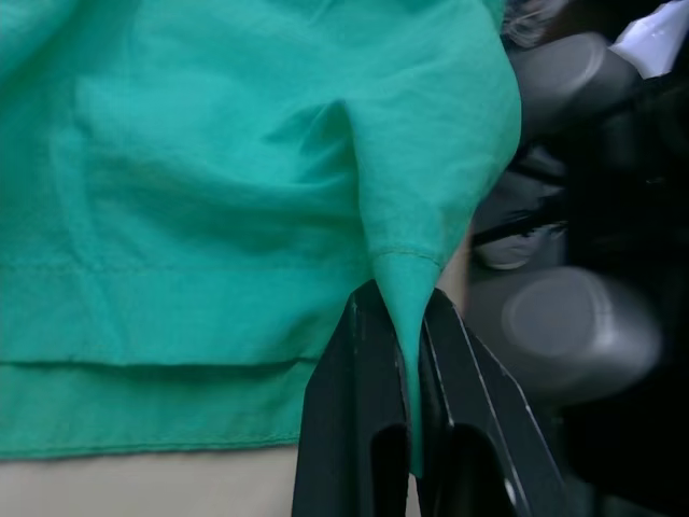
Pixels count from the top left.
The distance between the camera and the spot at pixel [78, 249] comes out to 105 millimetres.
The spot at pixel [145, 383] lies at roughly 102 millimetres from the camera.
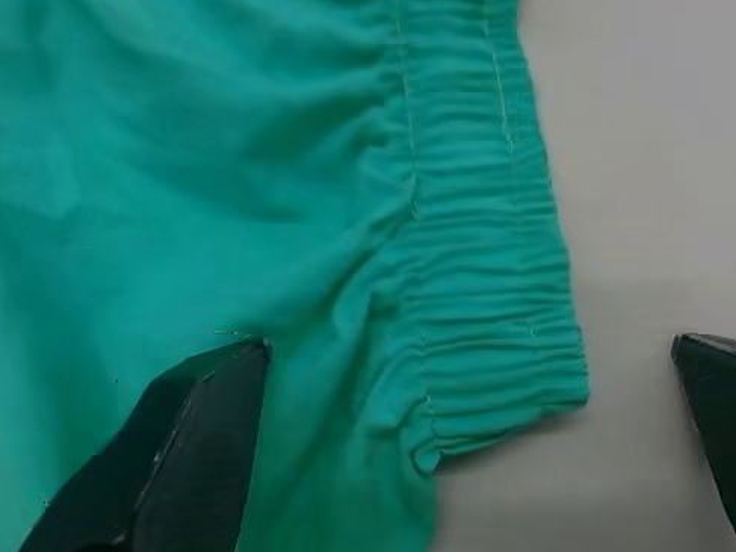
The distance between the camera and the spot at pixel [337, 410] comes out to 99 millimetres.
The spot at pixel [97, 487] lies at roughly 62 millimetres from the camera.
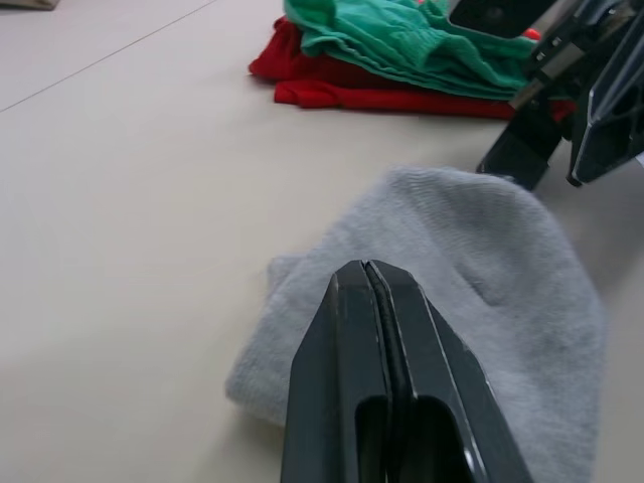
The distance between the camera and the spot at pixel [324, 313] comes out to 74 millimetres.
The spot at pixel [389, 105] lies at roughly 266 millimetres from the camera.
